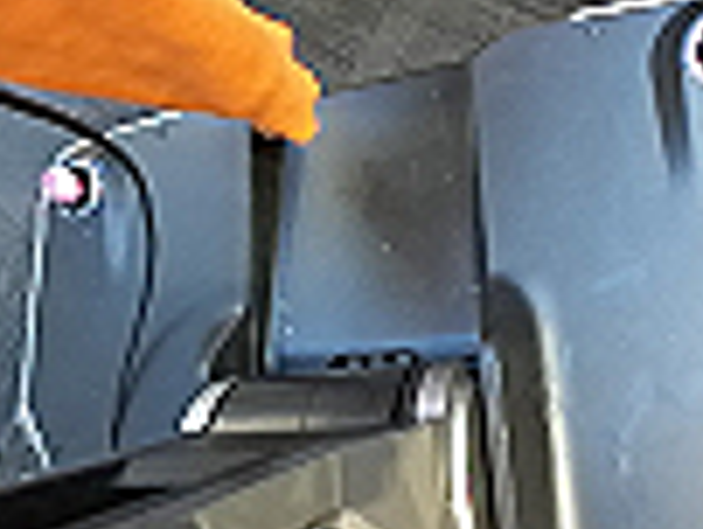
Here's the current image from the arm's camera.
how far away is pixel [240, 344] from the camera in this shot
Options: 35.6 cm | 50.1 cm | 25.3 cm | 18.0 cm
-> 50.1 cm
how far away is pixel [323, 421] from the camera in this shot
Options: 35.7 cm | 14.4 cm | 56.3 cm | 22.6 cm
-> 35.7 cm
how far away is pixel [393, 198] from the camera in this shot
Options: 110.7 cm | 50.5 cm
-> 50.5 cm
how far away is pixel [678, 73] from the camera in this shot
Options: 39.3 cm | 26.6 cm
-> 39.3 cm
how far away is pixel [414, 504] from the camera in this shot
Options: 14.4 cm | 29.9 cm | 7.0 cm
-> 29.9 cm
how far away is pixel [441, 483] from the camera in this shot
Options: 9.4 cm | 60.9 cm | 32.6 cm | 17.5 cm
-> 32.6 cm
